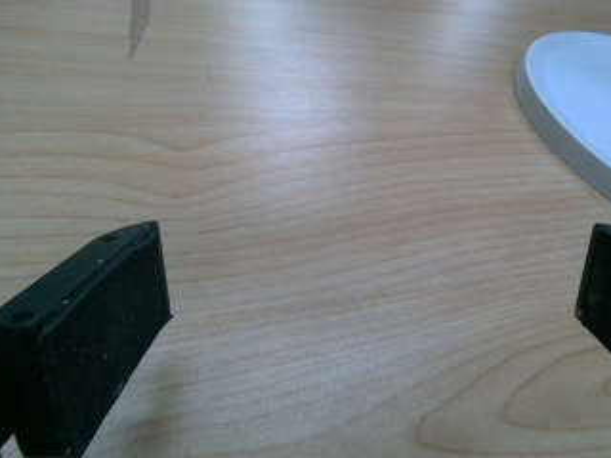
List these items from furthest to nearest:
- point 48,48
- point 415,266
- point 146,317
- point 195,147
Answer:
point 48,48 → point 195,147 → point 415,266 → point 146,317

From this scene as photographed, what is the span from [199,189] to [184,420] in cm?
7.9

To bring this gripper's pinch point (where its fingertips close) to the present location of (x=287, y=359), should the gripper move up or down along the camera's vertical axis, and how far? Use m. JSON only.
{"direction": "down", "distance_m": 0.035}

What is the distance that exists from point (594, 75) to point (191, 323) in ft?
0.904

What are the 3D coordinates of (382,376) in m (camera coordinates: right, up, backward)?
(0.022, -0.042, -0.117)

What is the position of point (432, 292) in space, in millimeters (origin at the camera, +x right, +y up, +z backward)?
(43, -22, -138)

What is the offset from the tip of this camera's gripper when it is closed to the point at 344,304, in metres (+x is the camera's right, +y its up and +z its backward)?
(-0.004, -0.022, -0.019)

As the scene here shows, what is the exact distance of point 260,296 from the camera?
0.419 feet

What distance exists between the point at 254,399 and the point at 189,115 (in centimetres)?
12.1

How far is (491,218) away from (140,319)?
139 mm

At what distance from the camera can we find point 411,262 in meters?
0.145

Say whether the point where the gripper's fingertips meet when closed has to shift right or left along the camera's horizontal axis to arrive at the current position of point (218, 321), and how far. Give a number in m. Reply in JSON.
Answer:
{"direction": "left", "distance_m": 0.041}

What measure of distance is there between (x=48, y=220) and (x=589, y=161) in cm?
22.5

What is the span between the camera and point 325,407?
0.359 ft

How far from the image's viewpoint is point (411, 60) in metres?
0.241

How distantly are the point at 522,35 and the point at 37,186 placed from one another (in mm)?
320

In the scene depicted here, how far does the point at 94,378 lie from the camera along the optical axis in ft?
0.220

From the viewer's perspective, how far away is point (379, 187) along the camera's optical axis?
6.55 inches

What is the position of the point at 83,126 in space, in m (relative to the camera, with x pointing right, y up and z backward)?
(-0.085, 0.039, -0.164)

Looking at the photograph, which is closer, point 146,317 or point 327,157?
point 146,317

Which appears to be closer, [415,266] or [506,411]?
[506,411]

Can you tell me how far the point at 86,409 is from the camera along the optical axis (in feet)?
0.216

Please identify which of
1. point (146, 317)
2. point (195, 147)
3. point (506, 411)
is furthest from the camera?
point (195, 147)

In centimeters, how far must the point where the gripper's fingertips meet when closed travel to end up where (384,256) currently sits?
3.7

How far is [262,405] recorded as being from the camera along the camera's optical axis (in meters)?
0.108

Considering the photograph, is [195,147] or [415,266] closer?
[415,266]

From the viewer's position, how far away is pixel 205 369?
0.367 ft
